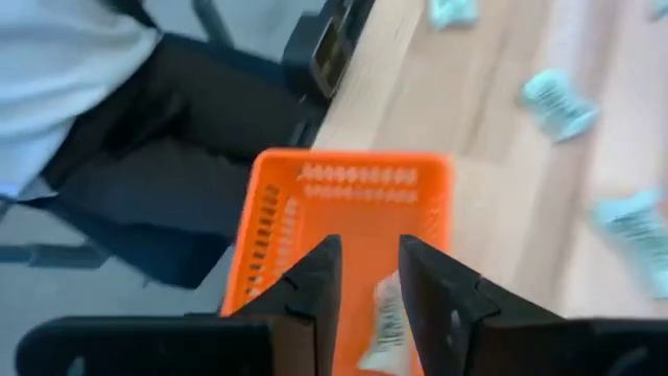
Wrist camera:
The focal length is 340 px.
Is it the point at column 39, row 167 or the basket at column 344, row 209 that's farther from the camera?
The point at column 39, row 167 is the farther one.
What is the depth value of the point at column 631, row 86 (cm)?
Estimated at 21.6 centimeters.
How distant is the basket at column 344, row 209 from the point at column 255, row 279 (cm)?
Roughly 7.6 centimeters in a straight line.
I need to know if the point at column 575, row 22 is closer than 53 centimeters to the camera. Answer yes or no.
Yes.
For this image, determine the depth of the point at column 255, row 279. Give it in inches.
7.6 inches, roughly.
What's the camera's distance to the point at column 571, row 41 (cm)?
The point at column 571, row 41 sits about 23.6 centimeters away.
